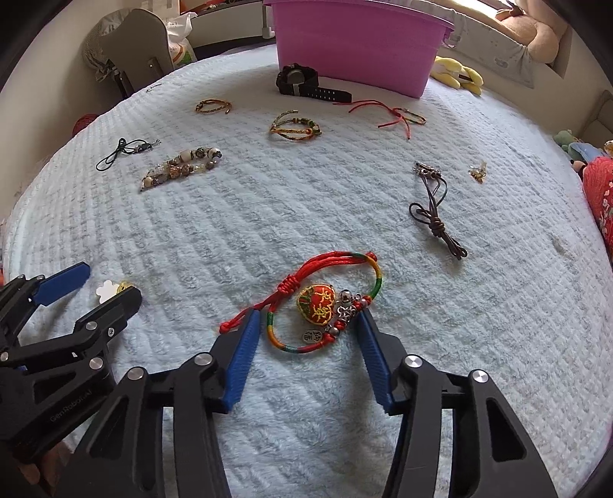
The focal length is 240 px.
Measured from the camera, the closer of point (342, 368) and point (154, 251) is point (342, 368).
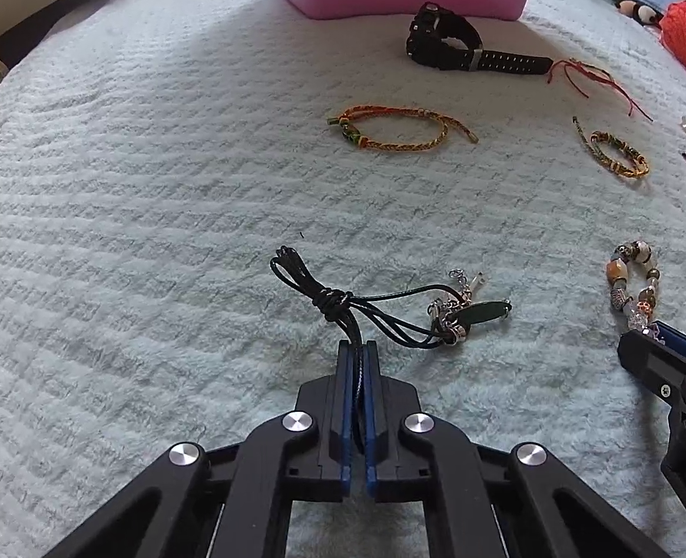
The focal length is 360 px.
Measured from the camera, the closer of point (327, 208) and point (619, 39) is point (327, 208).
